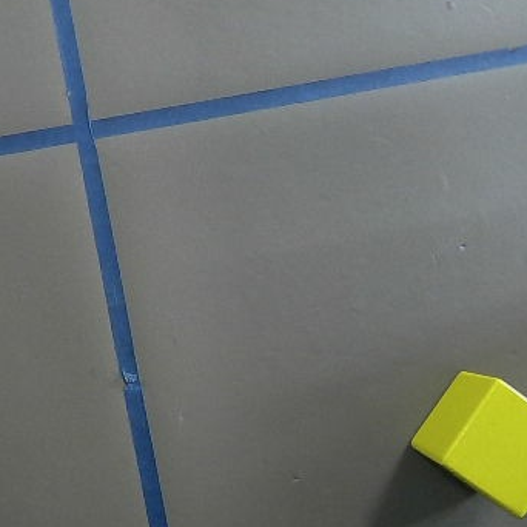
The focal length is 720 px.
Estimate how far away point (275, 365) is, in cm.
38.5
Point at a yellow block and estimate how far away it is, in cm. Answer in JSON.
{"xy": [486, 433], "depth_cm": 34.0}
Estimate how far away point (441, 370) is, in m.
0.388
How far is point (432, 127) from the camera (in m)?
0.386
